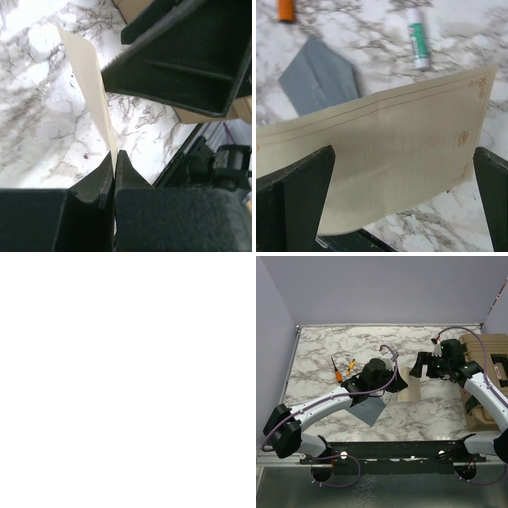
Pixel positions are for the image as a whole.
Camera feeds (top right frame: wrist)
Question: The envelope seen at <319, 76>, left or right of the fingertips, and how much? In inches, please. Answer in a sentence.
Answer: With respect to the gripper tips, the lateral displacement of the envelope seen at <319, 76> is 6.3in left.

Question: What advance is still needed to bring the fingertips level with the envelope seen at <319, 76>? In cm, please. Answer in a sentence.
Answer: The axial distance from the jaws to the envelope seen at <319, 76> is 25.7cm.

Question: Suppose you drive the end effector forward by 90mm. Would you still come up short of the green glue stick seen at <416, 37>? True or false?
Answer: true

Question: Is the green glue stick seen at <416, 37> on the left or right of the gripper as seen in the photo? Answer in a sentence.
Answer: In the photo, the green glue stick seen at <416, 37> is found to the right of the gripper.

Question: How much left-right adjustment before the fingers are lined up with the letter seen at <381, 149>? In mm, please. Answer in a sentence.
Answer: Measured sideways from the fingers, the position of the letter seen at <381, 149> is 17mm left.

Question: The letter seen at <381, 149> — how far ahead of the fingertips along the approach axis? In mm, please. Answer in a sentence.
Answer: In the pointing direction, the distance still to close between the jaws and the letter seen at <381, 149> is 15mm.

